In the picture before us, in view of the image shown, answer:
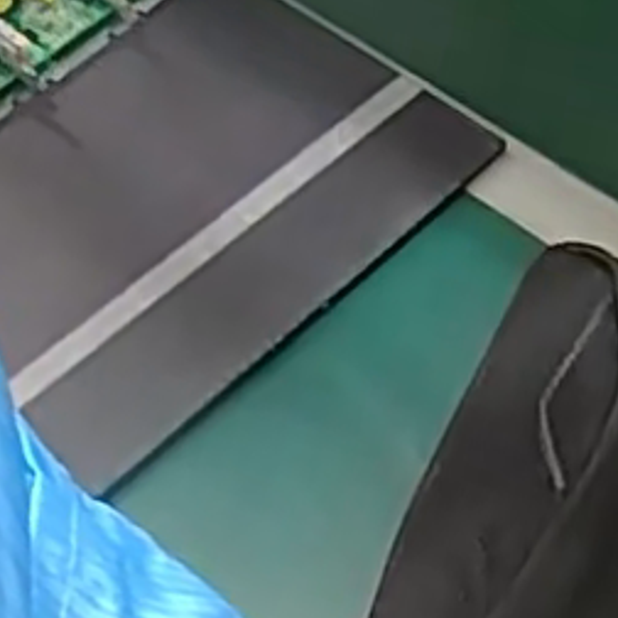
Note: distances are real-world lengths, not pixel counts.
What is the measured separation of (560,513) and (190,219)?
29.7 cm

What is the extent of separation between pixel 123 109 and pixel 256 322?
0.608 feet

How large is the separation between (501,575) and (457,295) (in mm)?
211

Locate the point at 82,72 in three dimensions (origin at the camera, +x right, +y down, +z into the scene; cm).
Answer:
(-14.0, -14.6, 86.9)

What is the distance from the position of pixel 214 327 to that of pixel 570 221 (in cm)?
20.3

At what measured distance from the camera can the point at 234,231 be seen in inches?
30.34

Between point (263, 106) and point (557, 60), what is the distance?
0.395m

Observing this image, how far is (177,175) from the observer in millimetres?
806

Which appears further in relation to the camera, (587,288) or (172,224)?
(172,224)

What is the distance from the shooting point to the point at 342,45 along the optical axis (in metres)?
0.859

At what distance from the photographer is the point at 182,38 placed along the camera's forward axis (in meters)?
0.875

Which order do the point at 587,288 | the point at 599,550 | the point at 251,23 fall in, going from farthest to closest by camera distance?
the point at 251,23 → the point at 587,288 → the point at 599,550

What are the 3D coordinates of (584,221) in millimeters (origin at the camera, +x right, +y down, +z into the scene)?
(151, -48, 766)

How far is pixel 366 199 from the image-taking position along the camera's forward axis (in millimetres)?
780

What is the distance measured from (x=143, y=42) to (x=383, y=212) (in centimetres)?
21.2

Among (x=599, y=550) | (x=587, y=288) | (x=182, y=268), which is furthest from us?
(x=182, y=268)

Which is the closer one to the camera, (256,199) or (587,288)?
(587,288)

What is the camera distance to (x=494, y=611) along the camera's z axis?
1.873 feet

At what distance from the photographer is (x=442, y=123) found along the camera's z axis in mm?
820

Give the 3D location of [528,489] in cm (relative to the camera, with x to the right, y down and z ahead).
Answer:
(9.3, 7.6, 60.1)

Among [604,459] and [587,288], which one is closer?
[604,459]

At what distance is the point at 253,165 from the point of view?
0.796m

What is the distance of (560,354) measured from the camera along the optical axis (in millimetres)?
659
